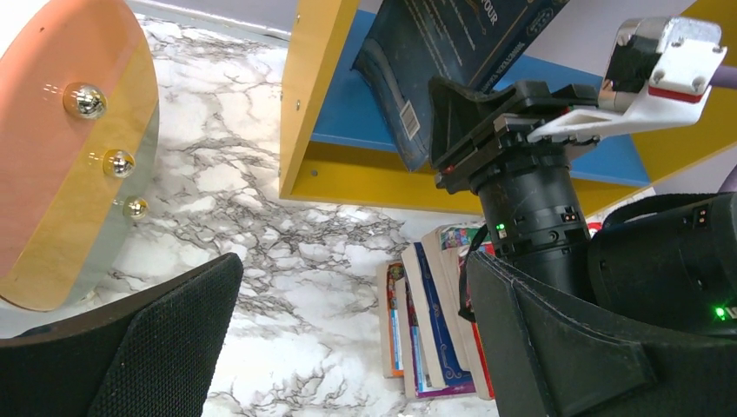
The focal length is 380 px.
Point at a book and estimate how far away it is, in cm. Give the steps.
Pixel: (390, 271)
Endpoints: (390, 263), (390, 377)
Span in the image = 377 - 263 = 114 px
True span ≈ 12.9 cm
Distance from the camera = focal length × true span / span in the image = 380 × 12.9 / 114 = 43.0 cm
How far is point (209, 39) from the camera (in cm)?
54.9
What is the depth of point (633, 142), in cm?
55.9
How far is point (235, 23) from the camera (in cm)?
57.7
